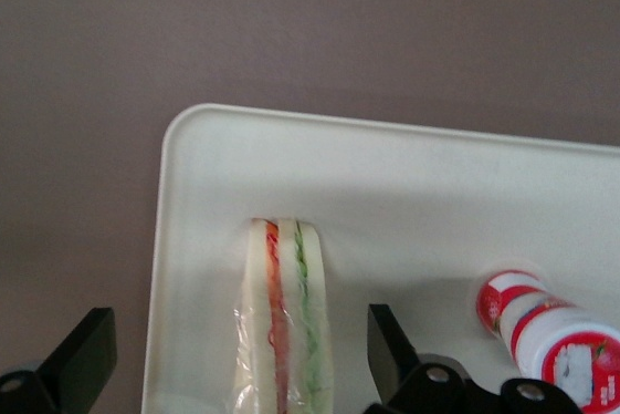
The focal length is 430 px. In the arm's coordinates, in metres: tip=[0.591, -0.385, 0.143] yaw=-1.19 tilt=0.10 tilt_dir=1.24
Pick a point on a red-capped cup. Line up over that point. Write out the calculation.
Red-capped cup: at (549, 337)
Where the gripper would land: (268, 208)
Offset right in the image ≈ 0.151 m
Offset up in the image ≈ -0.049 m
Image right, in the arm's axes = (cos(yaw), sin(yaw)) = (cos(-1.19), sin(-1.19)) = (0.372, -0.928)
Image up, in the arm's axes = (-sin(yaw), cos(yaw)) = (0.928, 0.372)
Move = offset right * image right + offset up * image up = 0.151 * (0.372, -0.928) + (-0.049) * (0.928, 0.372) = (0.011, -0.158) m
New position = tip + move = (0.591, -0.385) + (0.011, -0.158) = (0.602, -0.543) m
Distance to move = sqrt(0.011^2 + (-0.158)^2) = 0.158 m
Lined up before the move (within 0.02 m)? 0.158 >= 0.02, so no
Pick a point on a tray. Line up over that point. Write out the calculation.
Tray: at (410, 171)
Where the gripper would land: (268, 208)
Offset right in the image ≈ 0.099 m
Offset up in the image ≈ 0.026 m
Image right, in the arm's axes = (cos(yaw), sin(yaw)) = (cos(-1.19), sin(-1.19)) = (0.372, -0.928)
Image up, in the arm's axes = (-sin(yaw), cos(yaw)) = (0.928, 0.372)
Move = offset right * image right + offset up * image up = 0.099 * (0.372, -0.928) + 0.026 * (0.928, 0.372) = (0.061, -0.082) m
New position = tip + move = (0.591, -0.385) + (0.061, -0.082) = (0.652, -0.467) m
Distance to move = sqrt(0.061^2 + (-0.082)^2) = 0.102 m
Lined up before the move (within 0.02 m)? 0.102 >= 0.02, so no
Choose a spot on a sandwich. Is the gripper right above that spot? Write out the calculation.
Sandwich: at (283, 325)
Where the gripper would land: (268, 208)
Offset right in the image ≈ 0.012 m
Offset up in the image ≈ -0.061 m
Image right, in the arm's axes = (cos(yaw), sin(yaw)) = (cos(-1.19), sin(-1.19)) = (0.372, -0.928)
Image up, in the arm's axes = (-sin(yaw), cos(yaw)) = (0.928, 0.372)
Move = offset right * image right + offset up * image up = 0.012 * (0.372, -0.928) + (-0.061) * (0.928, 0.372) = (-0.052, -0.034) m
New position = tip + move = (0.591, -0.385) + (-0.052, -0.034) = (0.539, -0.419) m
Distance to move = sqrt((-0.052)^2 + (-0.034)^2) = 0.062 m
Lined up (within 0.02 m)? 0.062 >= 0.02, so no
